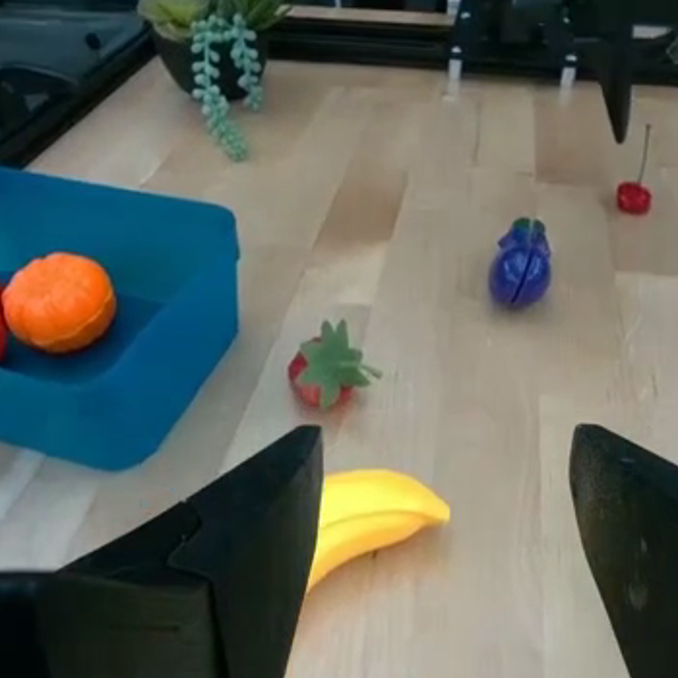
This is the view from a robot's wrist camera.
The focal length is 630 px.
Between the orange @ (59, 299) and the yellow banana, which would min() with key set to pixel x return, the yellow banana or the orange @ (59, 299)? the orange
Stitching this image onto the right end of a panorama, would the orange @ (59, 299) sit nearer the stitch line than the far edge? yes
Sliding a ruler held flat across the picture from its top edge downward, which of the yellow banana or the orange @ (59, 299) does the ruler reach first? the orange
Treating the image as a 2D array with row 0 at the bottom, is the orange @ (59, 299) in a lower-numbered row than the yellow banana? no
